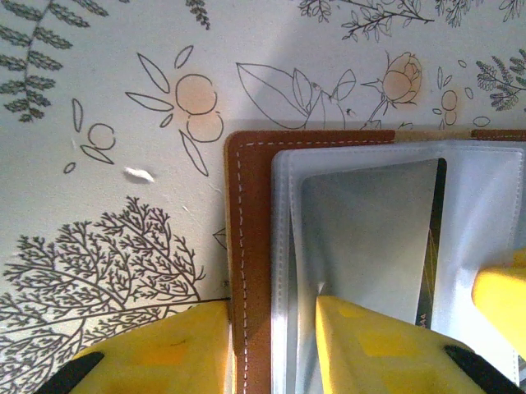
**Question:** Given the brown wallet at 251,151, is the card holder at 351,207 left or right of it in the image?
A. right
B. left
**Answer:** A

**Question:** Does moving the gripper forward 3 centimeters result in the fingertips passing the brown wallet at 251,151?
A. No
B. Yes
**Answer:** B

